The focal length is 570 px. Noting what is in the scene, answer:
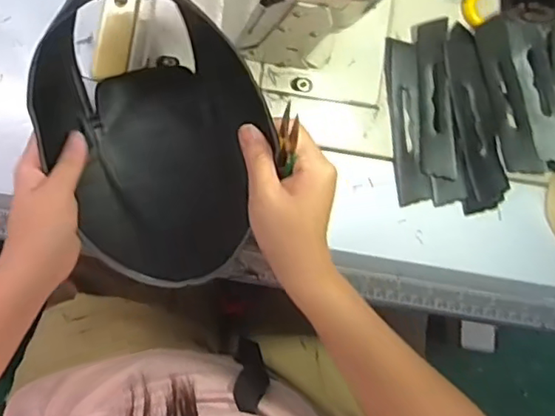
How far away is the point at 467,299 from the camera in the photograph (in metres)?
0.52

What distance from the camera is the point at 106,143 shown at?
1.401ft

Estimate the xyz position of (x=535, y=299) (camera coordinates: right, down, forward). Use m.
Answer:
(0.191, 0.065, 0.518)

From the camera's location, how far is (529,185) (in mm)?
513

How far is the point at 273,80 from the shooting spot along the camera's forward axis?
1.546 ft

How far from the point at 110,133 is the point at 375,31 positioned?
0.23 meters

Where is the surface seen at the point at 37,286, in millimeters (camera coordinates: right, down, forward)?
(-171, 55, 386)

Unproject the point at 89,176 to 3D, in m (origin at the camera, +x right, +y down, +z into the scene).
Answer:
(-0.148, -0.025, 0.424)

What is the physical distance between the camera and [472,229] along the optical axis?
20.05 inches

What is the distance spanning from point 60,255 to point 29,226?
1.25 inches

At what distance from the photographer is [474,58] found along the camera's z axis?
504mm

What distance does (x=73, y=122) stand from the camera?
0.41 metres

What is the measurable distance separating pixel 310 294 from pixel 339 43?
0.21 metres

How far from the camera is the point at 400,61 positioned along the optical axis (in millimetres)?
493

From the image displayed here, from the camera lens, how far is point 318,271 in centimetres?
41.5

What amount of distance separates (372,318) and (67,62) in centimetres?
28.6
